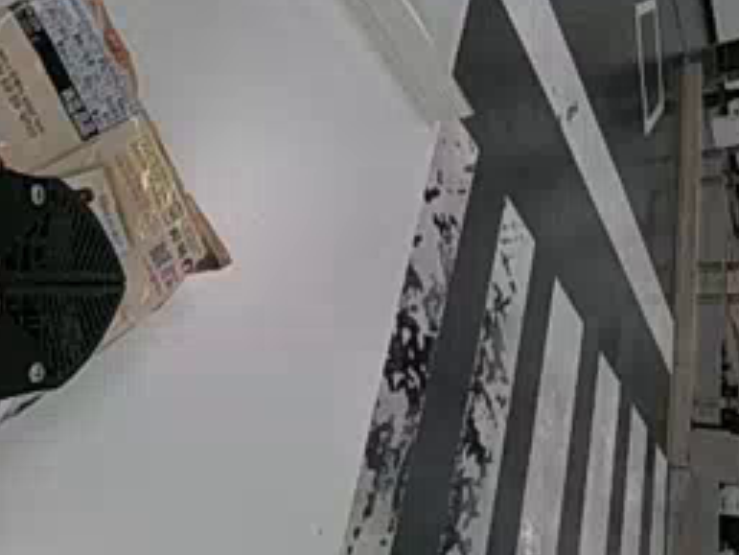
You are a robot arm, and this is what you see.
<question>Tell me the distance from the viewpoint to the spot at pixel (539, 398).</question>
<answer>roughly 10.1 feet</answer>
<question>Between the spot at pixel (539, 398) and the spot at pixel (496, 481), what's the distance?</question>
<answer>roughly 2.0 feet</answer>
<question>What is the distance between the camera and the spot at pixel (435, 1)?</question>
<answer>roughly 2.2 feet</answer>
